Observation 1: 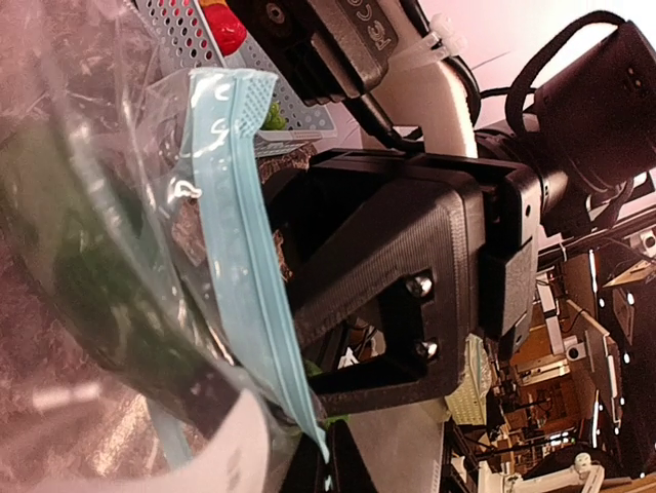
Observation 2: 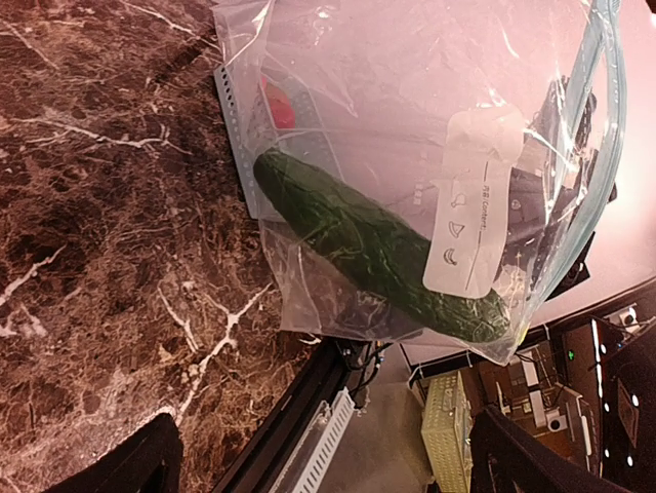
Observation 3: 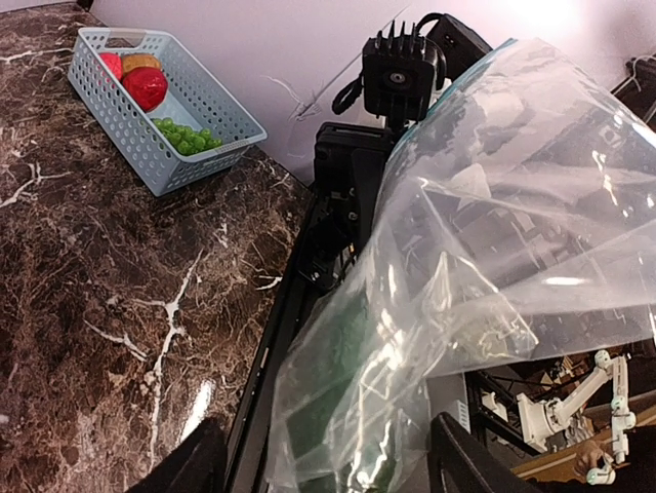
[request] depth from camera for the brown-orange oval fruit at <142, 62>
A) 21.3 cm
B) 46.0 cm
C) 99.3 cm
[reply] B
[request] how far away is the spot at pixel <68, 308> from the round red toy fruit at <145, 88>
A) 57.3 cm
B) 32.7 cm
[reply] B
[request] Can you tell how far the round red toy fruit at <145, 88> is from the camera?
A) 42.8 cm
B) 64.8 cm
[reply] A
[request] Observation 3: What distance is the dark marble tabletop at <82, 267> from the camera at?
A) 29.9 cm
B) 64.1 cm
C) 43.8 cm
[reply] A
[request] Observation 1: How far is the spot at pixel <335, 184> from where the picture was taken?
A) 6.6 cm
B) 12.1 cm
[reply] B
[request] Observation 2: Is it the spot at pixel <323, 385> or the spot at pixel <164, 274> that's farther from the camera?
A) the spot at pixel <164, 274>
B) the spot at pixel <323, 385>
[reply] B
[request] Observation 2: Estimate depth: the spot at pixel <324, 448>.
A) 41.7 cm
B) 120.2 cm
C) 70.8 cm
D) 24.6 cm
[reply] A
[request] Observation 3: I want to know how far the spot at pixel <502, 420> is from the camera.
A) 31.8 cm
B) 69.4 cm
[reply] B
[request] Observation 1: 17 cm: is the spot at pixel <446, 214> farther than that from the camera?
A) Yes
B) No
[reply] B
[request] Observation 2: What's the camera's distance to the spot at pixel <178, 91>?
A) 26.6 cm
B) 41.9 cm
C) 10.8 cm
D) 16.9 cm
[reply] B
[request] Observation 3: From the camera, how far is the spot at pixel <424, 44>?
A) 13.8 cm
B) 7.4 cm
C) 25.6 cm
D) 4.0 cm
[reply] A
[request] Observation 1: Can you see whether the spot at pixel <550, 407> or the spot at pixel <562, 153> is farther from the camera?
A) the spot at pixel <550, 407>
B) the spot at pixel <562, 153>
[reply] A
